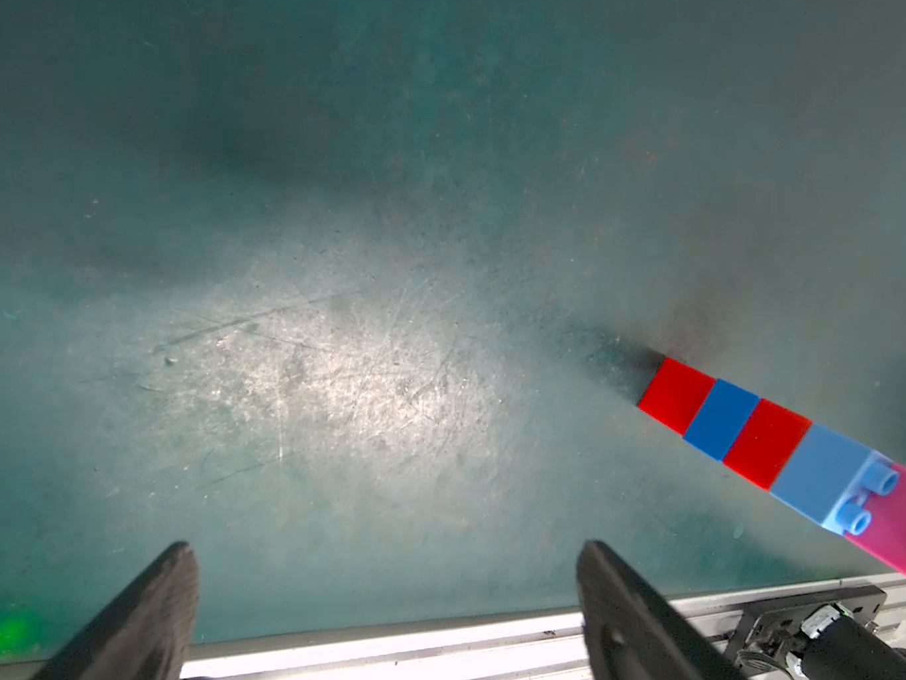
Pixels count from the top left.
Question: How far into the scene is the red block at pixel (774, 430), counting from the camera? Answer in a sentence.
Answer: Its depth is about 180 millimetres.

Question: Length of the red block at pixel (774, 430)? Answer in a sentence.
Answer: I make the red block at pixel (774, 430) about 31 millimetres.

